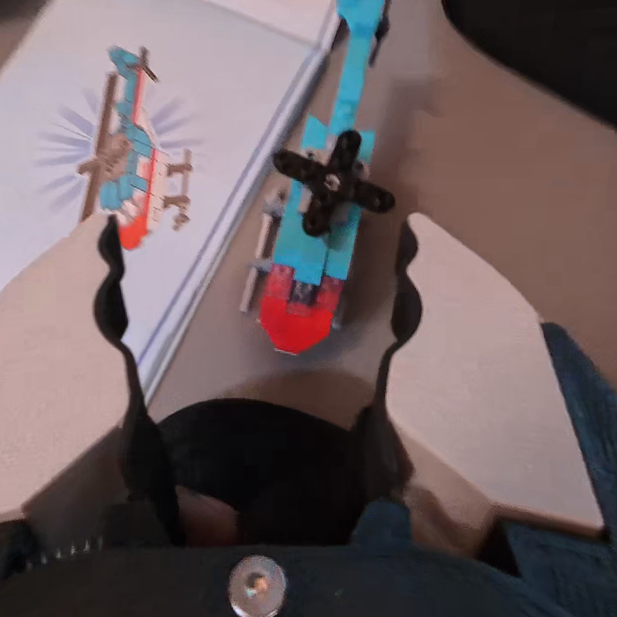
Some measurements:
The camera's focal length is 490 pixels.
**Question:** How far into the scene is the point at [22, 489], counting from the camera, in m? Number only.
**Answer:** 0.062

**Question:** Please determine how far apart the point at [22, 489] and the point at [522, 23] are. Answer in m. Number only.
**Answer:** 0.276

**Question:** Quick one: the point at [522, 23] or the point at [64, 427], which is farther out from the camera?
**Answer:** point at [522, 23]

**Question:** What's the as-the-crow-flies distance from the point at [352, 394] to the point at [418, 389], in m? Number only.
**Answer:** 0.109

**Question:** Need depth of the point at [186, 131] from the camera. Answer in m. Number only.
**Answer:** 0.205

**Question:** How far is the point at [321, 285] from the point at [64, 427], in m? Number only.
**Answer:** 0.106

